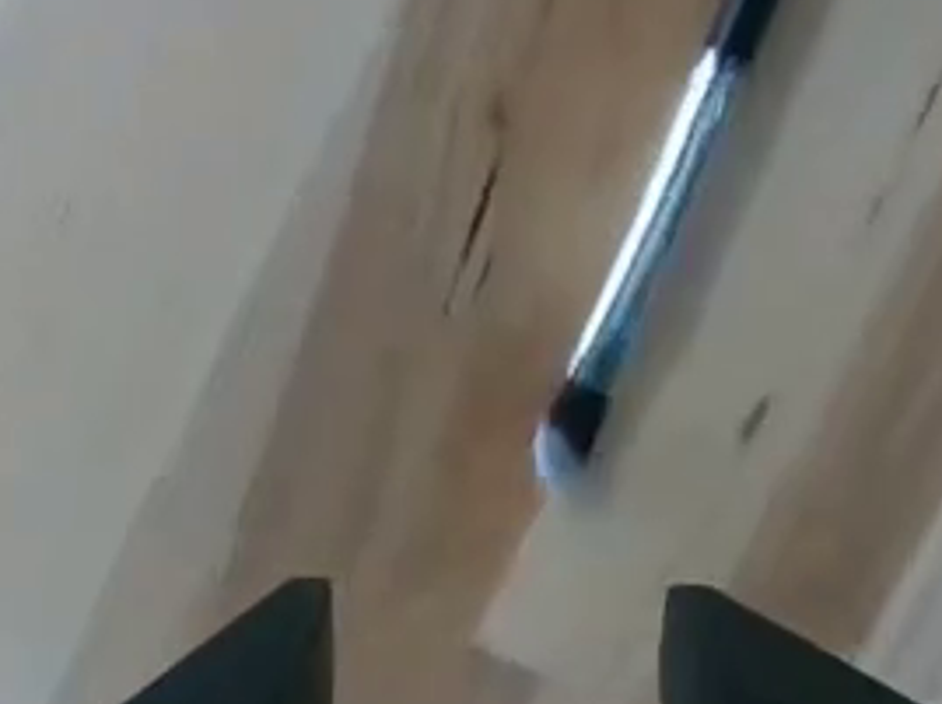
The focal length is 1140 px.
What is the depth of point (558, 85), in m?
0.139
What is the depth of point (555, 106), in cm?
13.9
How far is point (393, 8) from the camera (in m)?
0.139
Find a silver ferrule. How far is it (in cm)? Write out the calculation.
Pixel: (604, 344)
Edges: (588, 383), (723, 60)
Span in the image = sqrt((723 - 588)^2 + (383 - 60)^2) = 350 px
Actual span ≈ 4.3 cm
Depth = focal length * actual span / span in the image = 1140 * 4.3 / 350 = 14.0 cm
